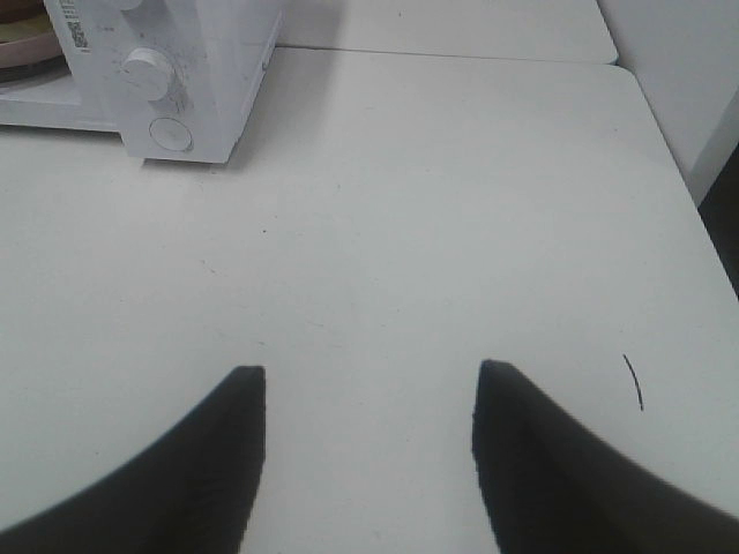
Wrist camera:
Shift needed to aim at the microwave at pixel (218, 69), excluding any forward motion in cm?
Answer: Left: 11.5 cm, then up: 4.5 cm.
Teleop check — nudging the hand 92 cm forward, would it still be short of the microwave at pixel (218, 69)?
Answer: No.
